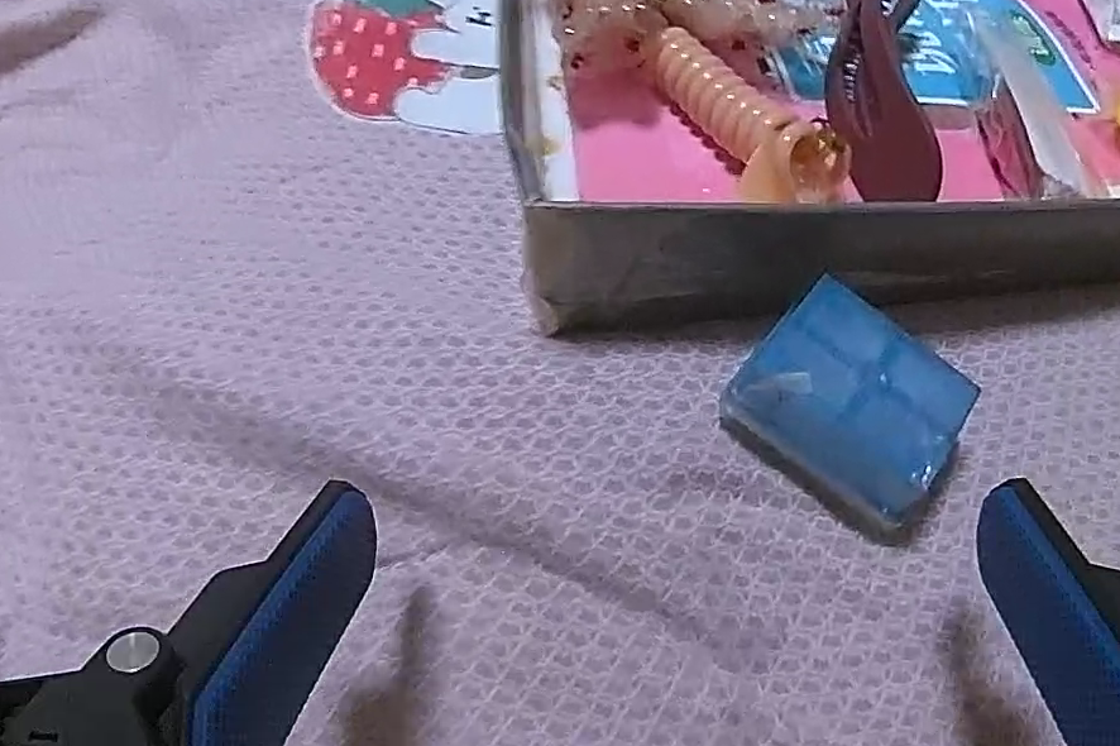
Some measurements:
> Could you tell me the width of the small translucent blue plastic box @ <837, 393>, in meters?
Looks like 0.043 meters.
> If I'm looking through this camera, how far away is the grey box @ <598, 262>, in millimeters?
Looks like 154 millimeters.
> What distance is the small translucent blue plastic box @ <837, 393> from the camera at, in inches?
The camera is 5.6 inches from the small translucent blue plastic box @ <837, 393>.
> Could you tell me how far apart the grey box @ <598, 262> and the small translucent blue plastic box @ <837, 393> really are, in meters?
Looks like 0.053 meters.
